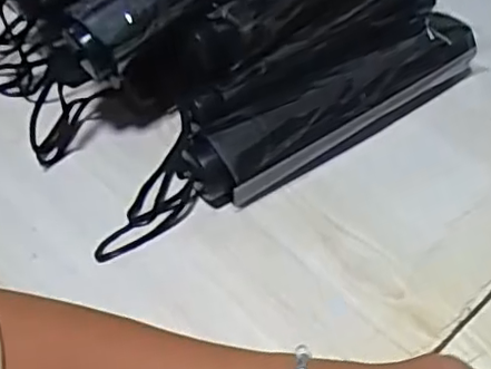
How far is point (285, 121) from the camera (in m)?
0.458
